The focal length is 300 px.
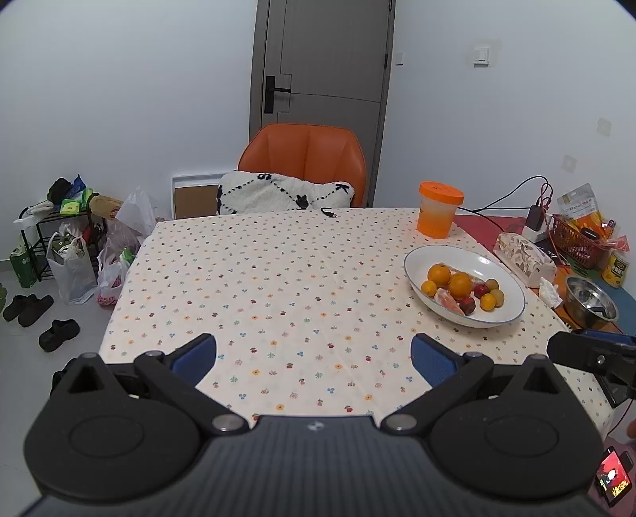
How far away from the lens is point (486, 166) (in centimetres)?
107.2

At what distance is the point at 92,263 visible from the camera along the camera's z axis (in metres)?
1.44

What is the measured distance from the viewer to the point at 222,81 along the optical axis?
141.6 centimetres

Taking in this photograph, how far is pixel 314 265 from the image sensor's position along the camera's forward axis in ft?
1.59

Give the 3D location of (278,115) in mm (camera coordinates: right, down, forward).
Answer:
(-222, -905, 1618)

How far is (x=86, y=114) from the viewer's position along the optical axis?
1.21m

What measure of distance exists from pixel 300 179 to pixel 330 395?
951 millimetres

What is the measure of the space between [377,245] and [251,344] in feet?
1.08

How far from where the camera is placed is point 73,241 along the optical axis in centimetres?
122.2

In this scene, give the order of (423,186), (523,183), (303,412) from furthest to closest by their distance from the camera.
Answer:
1. (523,183)
2. (423,186)
3. (303,412)

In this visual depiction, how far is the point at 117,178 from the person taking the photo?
1.49 metres

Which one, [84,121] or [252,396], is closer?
[252,396]

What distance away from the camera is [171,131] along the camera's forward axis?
1.48 meters

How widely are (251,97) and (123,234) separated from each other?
3.632 ft

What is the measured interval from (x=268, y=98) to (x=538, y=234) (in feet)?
5.10

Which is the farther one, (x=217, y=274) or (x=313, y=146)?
(x=313, y=146)

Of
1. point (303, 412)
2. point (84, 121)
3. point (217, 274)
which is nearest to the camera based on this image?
point (303, 412)

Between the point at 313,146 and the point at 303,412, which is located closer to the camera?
the point at 303,412

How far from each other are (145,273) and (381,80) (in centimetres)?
188.5

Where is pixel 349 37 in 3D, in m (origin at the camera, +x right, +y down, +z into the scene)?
(0.215, -1.427, 1.443)

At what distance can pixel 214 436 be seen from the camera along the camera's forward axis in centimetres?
5.5

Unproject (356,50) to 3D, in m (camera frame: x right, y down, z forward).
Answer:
(0.260, -1.360, 1.499)

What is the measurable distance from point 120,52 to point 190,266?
1677 millimetres
